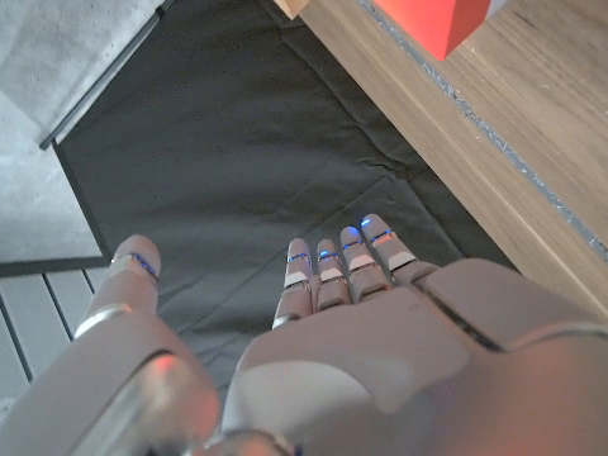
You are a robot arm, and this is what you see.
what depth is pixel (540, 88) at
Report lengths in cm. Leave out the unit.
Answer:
22.5
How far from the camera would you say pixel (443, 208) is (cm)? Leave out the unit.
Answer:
57.4
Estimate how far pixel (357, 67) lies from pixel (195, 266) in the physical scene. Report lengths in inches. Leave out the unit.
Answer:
22.3
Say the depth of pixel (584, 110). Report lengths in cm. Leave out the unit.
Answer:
20.5
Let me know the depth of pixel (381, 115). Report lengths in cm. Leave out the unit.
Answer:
61.1
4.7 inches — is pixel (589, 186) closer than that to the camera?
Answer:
no
